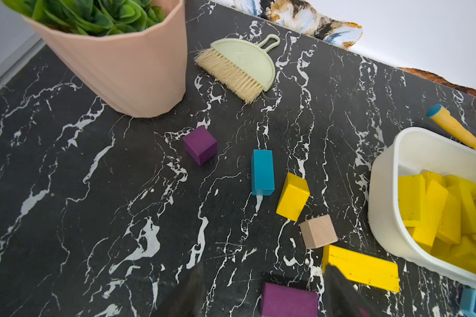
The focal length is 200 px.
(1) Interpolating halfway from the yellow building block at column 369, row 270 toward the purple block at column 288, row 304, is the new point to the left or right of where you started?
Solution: left
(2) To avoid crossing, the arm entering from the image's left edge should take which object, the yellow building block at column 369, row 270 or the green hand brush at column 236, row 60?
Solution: the green hand brush
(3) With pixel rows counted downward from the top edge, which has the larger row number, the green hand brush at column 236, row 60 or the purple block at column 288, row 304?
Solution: the purple block
